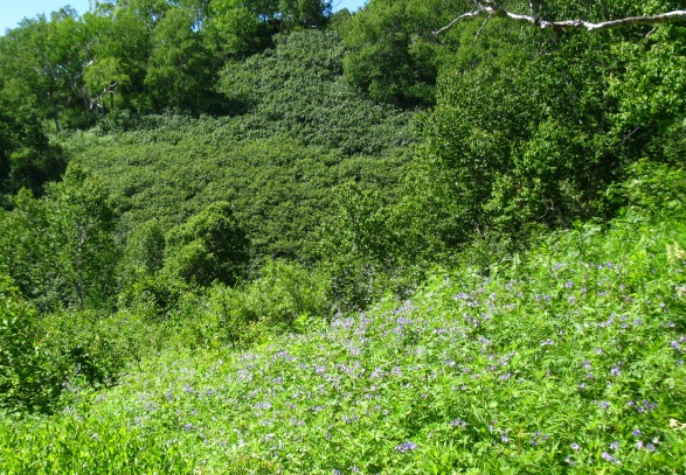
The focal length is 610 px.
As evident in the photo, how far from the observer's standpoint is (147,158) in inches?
2043

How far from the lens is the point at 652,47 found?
12.7 m

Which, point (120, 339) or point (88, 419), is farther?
point (120, 339)

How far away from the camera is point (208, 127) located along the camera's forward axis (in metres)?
58.9

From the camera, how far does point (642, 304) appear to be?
535 cm

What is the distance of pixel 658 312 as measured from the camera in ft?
17.0

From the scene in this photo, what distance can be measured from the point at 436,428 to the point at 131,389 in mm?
6279

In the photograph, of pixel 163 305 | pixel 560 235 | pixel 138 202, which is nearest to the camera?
pixel 560 235

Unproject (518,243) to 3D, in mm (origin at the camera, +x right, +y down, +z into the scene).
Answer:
(3620, 119, 12907)

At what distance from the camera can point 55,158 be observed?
5343 centimetres

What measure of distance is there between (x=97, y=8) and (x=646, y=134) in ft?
249

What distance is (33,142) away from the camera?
52.6 meters

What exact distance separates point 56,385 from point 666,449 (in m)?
9.76

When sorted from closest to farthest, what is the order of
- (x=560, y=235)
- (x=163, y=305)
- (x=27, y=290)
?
(x=560, y=235) < (x=163, y=305) < (x=27, y=290)

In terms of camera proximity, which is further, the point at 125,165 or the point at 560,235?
the point at 125,165

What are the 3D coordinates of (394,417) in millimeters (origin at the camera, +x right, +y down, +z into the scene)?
(405, 1435, 4917)

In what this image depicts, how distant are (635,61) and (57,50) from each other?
66982mm

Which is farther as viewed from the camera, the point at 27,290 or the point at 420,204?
the point at 27,290

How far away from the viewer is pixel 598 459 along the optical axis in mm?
3668

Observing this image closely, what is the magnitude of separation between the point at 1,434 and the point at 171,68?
64.9 meters

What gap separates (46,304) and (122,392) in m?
29.2

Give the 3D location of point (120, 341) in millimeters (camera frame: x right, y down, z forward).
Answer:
(-5754, 2691, 15578)

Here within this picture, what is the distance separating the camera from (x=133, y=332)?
17.8 m
